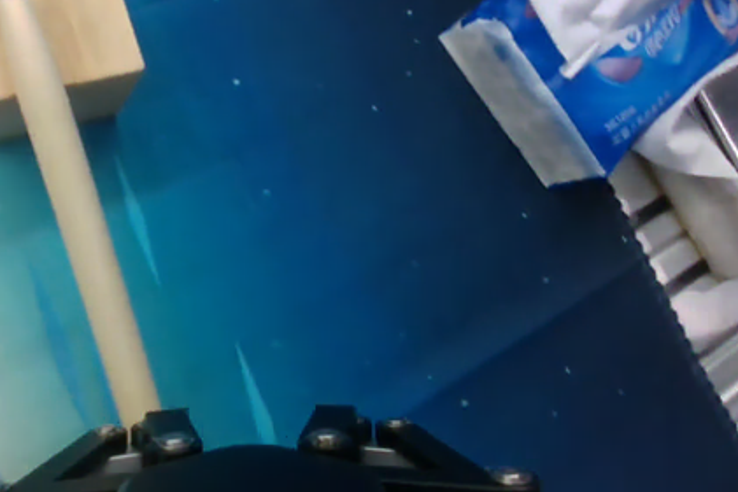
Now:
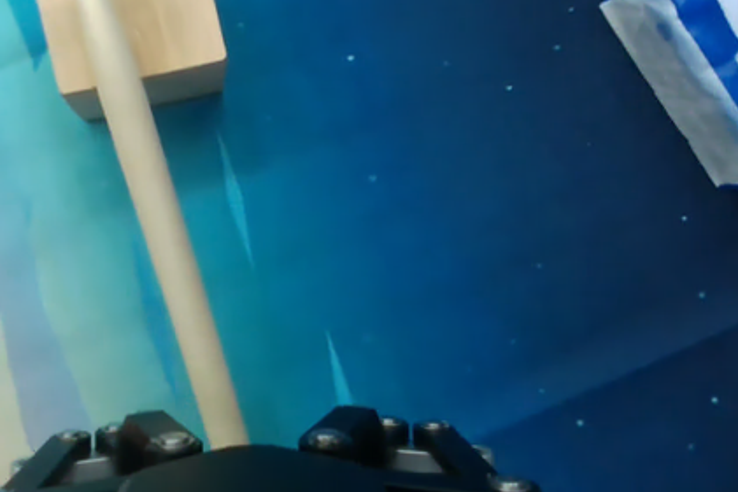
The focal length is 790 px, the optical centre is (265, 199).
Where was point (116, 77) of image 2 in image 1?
[42, 81]
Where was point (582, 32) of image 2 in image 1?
[427, 61]
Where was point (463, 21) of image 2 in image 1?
[331, 49]
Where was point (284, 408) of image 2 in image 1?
[200, 426]
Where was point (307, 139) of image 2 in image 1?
[201, 158]
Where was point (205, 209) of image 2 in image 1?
hidden
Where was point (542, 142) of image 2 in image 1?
[407, 155]
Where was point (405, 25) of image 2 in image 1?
[281, 52]
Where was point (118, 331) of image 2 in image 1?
[21, 365]
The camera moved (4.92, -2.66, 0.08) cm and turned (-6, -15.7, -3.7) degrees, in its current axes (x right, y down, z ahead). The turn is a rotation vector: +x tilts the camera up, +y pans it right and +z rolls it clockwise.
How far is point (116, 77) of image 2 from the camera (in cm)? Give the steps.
Same point in image 1: (42, 81)
Lens distortion: small
Without the rotation = (42, 81) rotated by (6, 15.7, 3.7) degrees = (272, -7)
Parallax in x = 272 − 116 = 156 px
Pixels from centre = 272 − 265 = 7 px
Depth = (focal length × move right − pixels from centre × move ahead) ÷ parallax = (790 × 4.92 − 7 × 0.08) ÷ 156 = (3886.8 − 0.56) ÷ 156 = 3886.24 ÷ 156 = 24.9 cm
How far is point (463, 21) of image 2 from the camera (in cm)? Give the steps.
Same point in image 1: (331, 49)
Lens distortion: small
Without the rotation = (331, 49) rotated by (6, 15.7, 3.7) degrees = (579, -40)
Parallax in x = 579 − 463 = 116 px
Pixels from centre = 579 − 265 = 314 px
Depth = (focal length × move right − pixels from centre × move ahead) ÷ parallax = (790 × 4.92 − 314 × 0.08) ÷ 116 = (3886.8 − 25.12) ÷ 116 = 3861.68 ÷ 116 = 33.3 cm
